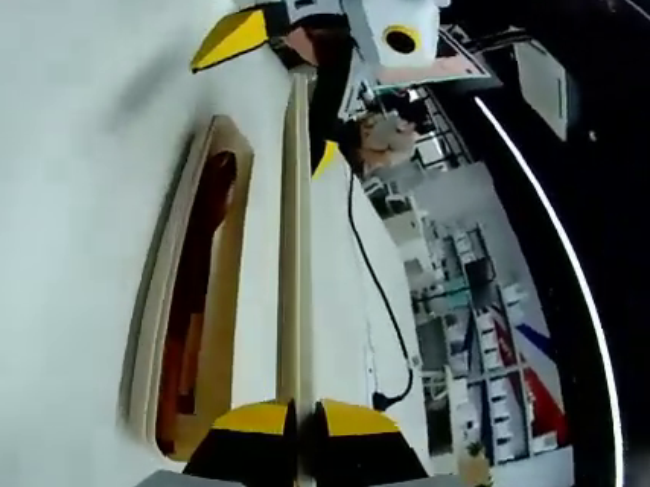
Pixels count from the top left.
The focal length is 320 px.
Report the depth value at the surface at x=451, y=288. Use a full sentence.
Seen from the camera, the surface at x=451, y=288 lies at a depth of 3732 mm.
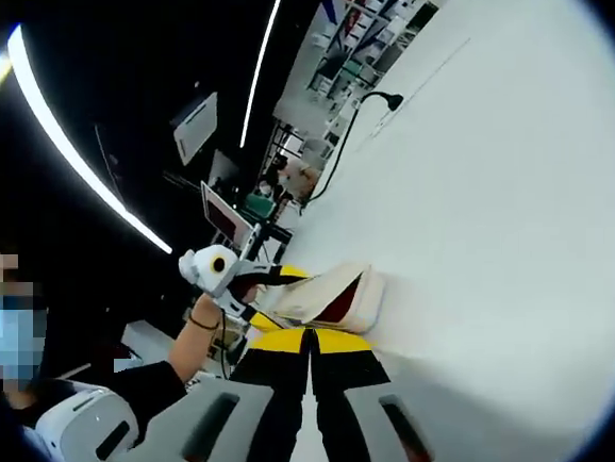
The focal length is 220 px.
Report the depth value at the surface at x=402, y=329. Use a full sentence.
Seen from the camera, the surface at x=402, y=329 lies at a depth of 112 mm.
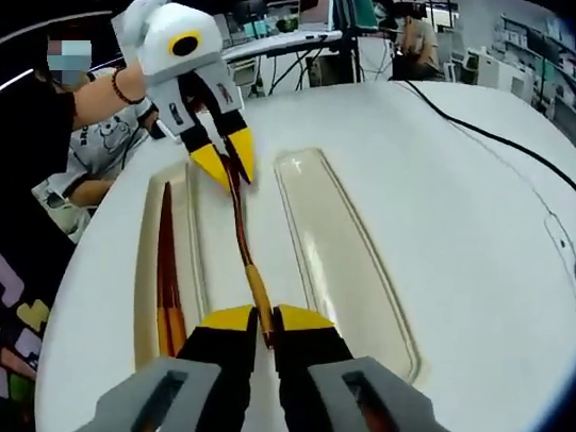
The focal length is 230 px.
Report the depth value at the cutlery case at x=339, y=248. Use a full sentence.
Seen from the camera, the cutlery case at x=339, y=248 lies at a depth of 160 mm.
